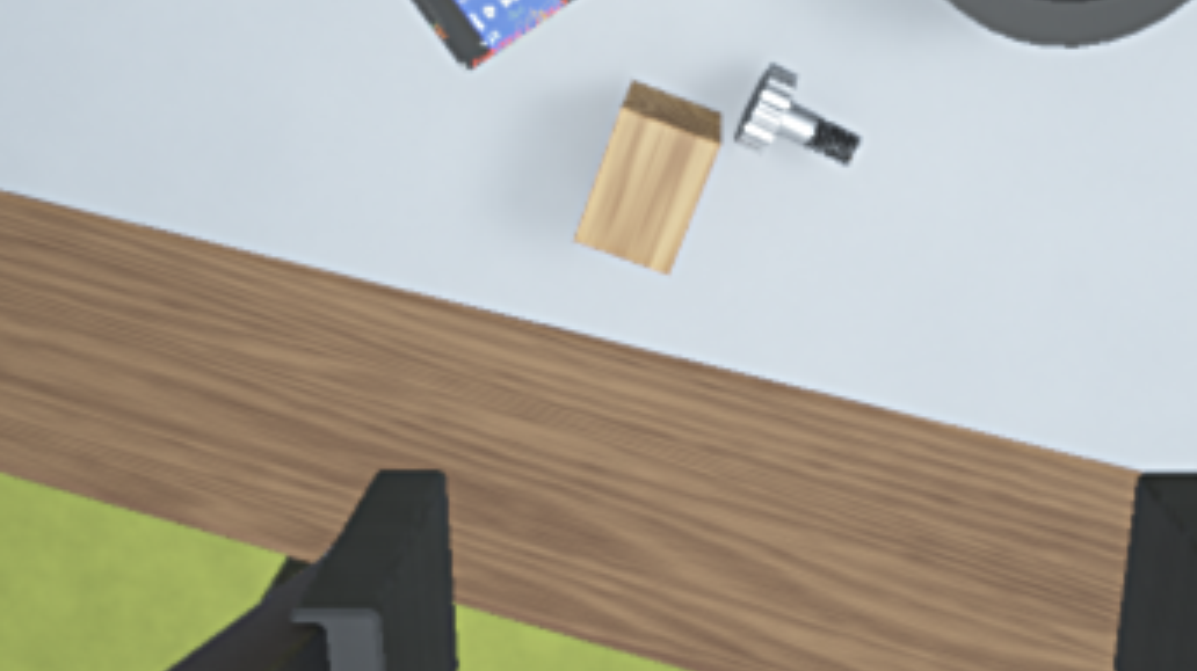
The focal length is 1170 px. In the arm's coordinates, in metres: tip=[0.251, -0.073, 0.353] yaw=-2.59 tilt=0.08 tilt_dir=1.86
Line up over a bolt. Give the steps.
Bolt: at (791, 119)
Where the gripper would land: (751, 74)
Offset right in the image ≈ 0.013 m
Offset up in the image ≈ -0.010 m
Image right, in the arm's axes = (cos(yaw), sin(yaw)) = (cos(-2.59), sin(-2.59)) = (-0.852, -0.524)
Image up, in the arm's axes = (-sin(yaw), cos(yaw)) = (0.524, -0.852)
Move = offset right * image right + offset up * image up = 0.013 * (-0.852, -0.524) + (-0.010) * (0.524, -0.852) = (-0.016, 0.002) m
New position = tip + move = (0.251, -0.073) + (-0.016, 0.002) = (0.235, -0.071) m
Distance to move = sqrt((-0.016)^2 + 0.002^2) = 0.016 m
Lined up already (within 0.02 m)? 0.016 < 0.02, so yes
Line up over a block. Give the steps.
Block: at (652, 179)
Where the gripper would land: (751, 74)
Offset right in the image ≈ -0.031 m
Offset up in the image ≈ -0.024 m
Image right, in the arm's axes = (cos(yaw), sin(yaw)) = (cos(-2.59), sin(-2.59)) = (-0.852, -0.524)
Image up, in the arm's axes = (-sin(yaw), cos(yaw)) = (0.524, -0.852)
Move = offset right * image right + offset up * image up = -0.031 * (-0.852, -0.524) + (-0.024) * (0.524, -0.852) = (0.014, 0.037) m
New position = tip + move = (0.251, -0.073) + (0.014, 0.037) = (0.265, -0.036) m
Distance to move = sqrt(0.014^2 + 0.037^2) = 0.040 m
Lined up already (within 0.02 m)? 0.040 >= 0.02, so no
